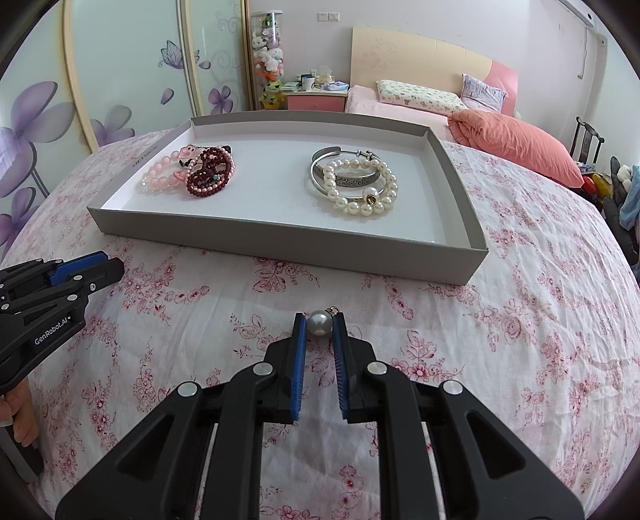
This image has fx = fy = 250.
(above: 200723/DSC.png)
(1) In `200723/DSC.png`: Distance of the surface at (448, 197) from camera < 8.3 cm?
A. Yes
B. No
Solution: B. No
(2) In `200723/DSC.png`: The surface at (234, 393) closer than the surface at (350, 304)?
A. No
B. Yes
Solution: B. Yes
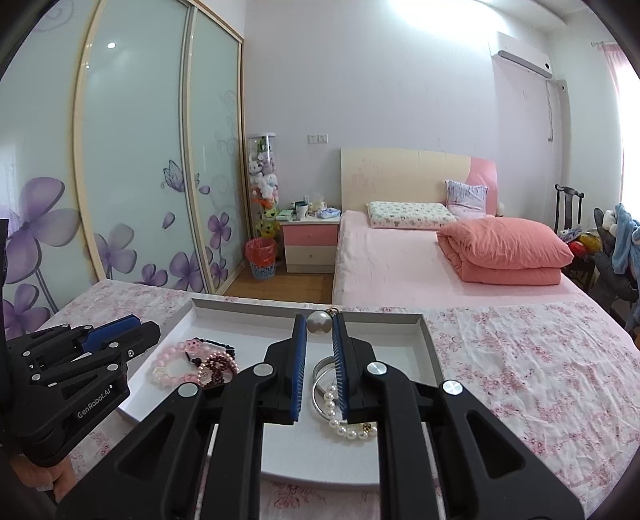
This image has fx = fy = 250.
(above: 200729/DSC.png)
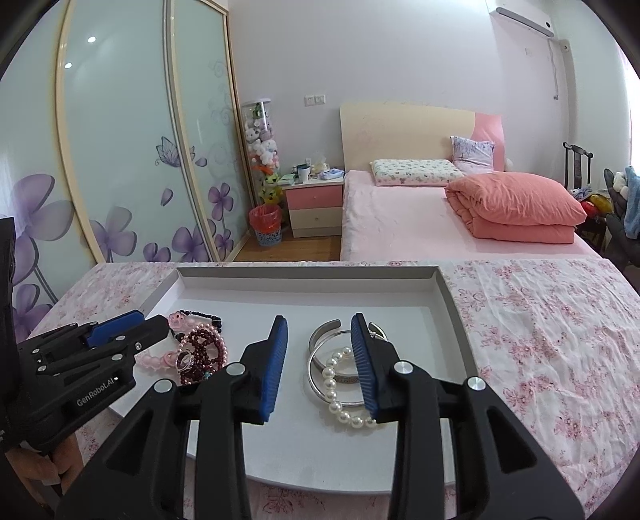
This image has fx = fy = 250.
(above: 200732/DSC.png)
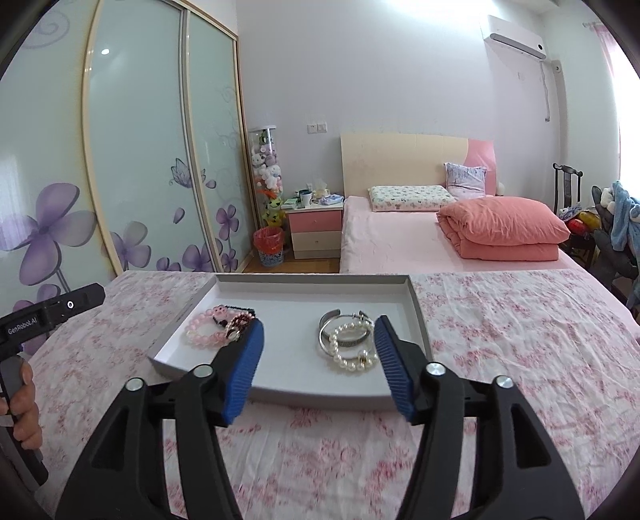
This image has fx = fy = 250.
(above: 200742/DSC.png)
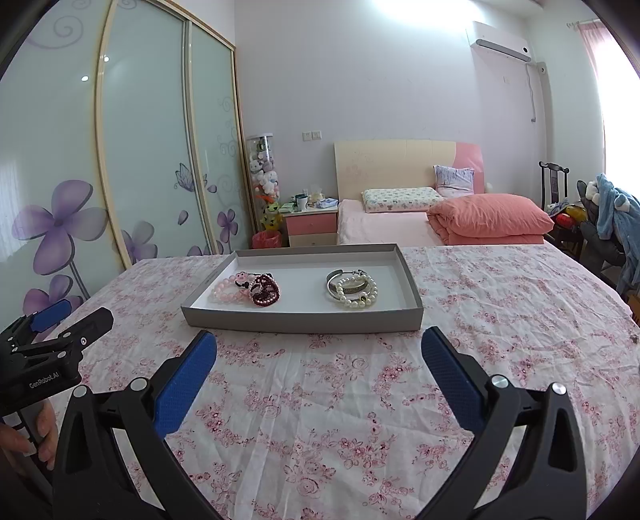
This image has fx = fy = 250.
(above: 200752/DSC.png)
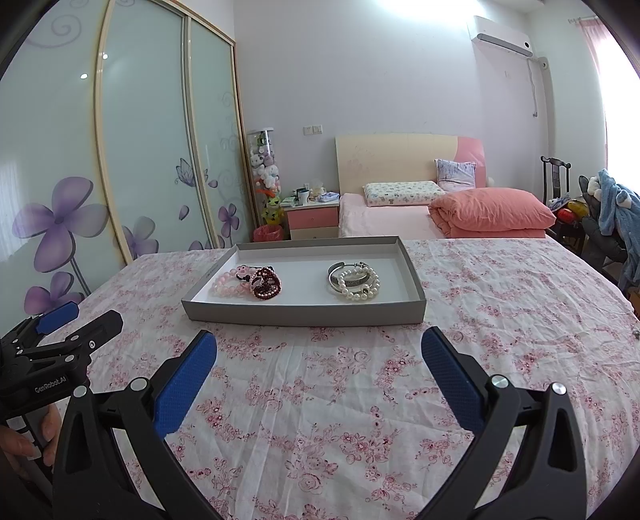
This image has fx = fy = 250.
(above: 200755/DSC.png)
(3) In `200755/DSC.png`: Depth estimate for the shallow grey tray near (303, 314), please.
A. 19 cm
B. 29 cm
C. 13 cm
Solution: B. 29 cm
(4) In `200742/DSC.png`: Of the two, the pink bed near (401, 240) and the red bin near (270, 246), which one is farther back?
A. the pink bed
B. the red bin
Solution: B. the red bin
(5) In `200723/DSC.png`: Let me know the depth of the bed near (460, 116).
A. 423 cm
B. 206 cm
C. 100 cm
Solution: C. 100 cm
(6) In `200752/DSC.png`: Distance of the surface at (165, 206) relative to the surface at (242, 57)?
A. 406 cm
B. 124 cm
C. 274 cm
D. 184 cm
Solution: D. 184 cm
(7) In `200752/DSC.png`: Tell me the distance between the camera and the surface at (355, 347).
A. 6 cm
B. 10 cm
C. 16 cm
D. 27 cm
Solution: D. 27 cm
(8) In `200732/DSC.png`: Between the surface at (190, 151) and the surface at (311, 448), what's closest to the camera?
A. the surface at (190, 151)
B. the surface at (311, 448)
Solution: B. the surface at (311, 448)
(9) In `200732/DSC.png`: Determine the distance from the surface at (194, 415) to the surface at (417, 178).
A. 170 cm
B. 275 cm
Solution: A. 170 cm
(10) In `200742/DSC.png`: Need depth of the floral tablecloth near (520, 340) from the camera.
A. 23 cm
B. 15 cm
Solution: A. 23 cm
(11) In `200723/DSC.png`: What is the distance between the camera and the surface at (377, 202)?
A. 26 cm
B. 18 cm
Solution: B. 18 cm
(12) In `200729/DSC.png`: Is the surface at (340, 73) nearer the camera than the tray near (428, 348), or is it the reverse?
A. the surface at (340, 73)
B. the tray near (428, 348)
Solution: B. the tray near (428, 348)
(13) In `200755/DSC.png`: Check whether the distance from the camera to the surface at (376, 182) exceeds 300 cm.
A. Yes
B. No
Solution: B. No
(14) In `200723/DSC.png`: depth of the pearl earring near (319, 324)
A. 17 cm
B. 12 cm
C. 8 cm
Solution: B. 12 cm
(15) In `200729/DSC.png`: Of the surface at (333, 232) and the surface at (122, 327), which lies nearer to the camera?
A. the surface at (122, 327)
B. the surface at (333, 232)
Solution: A. the surface at (122, 327)
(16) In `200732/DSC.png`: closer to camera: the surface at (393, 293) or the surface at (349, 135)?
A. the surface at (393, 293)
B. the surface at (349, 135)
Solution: A. the surface at (393, 293)
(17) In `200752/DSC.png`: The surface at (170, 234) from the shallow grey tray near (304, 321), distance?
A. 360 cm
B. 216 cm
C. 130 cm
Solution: C. 130 cm
